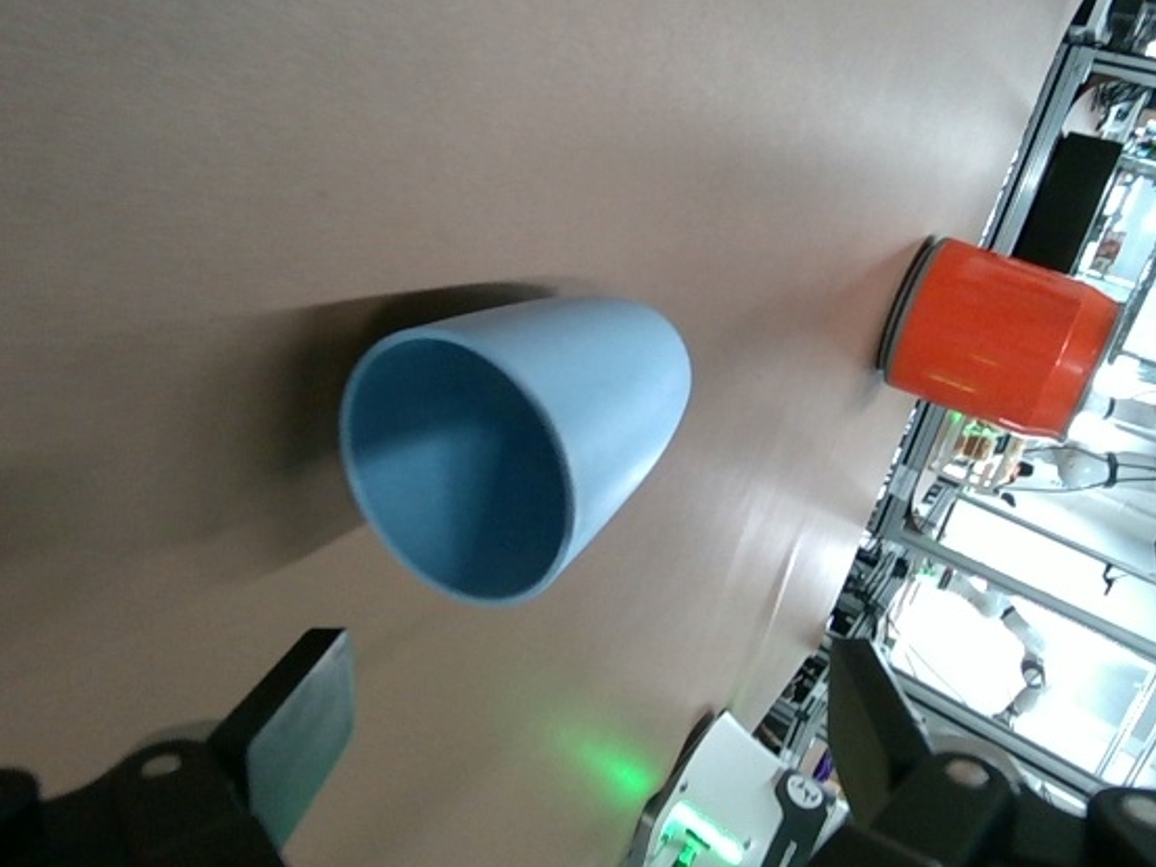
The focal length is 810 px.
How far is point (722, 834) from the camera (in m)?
0.776
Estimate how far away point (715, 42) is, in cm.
32.6
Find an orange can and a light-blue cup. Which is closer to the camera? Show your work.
Orange can: pixel (1000, 339), depth ≈ 79.9 cm
Light-blue cup: pixel (502, 429), depth ≈ 27.1 cm
Comparison: 27.1 < 79.9
Closer to the camera: light-blue cup
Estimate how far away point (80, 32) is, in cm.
13.9
